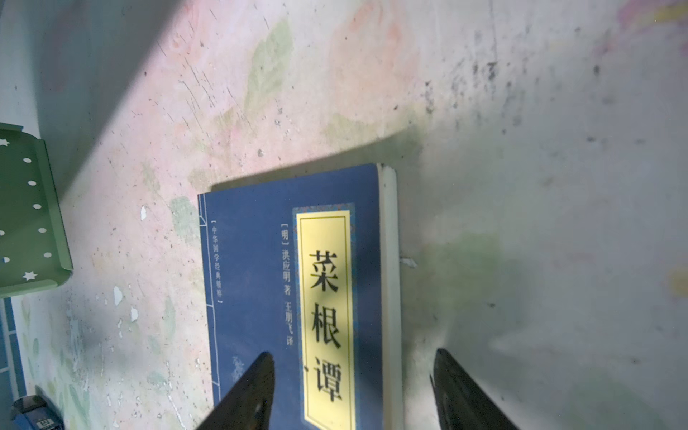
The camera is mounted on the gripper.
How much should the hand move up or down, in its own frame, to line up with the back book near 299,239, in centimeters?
up 2.7
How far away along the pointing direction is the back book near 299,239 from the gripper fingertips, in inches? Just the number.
1.7
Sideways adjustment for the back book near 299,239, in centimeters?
left 2.3
